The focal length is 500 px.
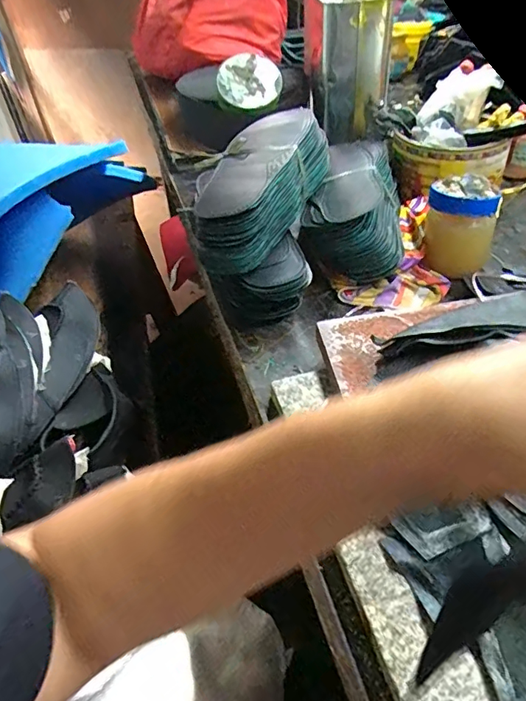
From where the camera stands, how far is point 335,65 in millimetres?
789

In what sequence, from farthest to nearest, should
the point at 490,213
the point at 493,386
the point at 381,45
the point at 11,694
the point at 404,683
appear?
the point at 381,45, the point at 490,213, the point at 404,683, the point at 11,694, the point at 493,386

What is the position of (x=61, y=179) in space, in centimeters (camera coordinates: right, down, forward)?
(-32.2, -27.4, 80.1)

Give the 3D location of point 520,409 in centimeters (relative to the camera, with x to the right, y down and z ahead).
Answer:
(7.6, 1.8, 14.8)

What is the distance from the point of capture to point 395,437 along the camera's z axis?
0.17 meters

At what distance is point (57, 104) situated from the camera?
7.566ft

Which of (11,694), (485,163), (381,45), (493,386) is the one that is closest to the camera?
(493,386)

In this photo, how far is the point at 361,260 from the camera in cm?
55.7

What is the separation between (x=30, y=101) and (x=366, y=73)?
2.08 metres

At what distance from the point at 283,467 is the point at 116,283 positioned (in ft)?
3.40

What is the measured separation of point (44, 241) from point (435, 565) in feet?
2.39

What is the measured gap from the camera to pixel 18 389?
680 millimetres

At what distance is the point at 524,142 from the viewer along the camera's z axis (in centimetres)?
72.8

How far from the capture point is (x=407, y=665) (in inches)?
11.51

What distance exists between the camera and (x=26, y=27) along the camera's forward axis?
82.95 inches

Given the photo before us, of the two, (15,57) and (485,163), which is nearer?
(485,163)

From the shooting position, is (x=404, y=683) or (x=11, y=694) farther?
(x=404, y=683)

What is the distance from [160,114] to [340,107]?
1.357 feet

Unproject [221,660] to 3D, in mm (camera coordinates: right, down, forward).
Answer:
(-40, 301, 485)

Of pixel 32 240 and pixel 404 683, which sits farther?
pixel 32 240

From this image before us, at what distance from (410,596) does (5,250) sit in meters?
0.76

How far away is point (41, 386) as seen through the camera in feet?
2.37

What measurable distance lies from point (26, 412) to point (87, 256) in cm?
54.9
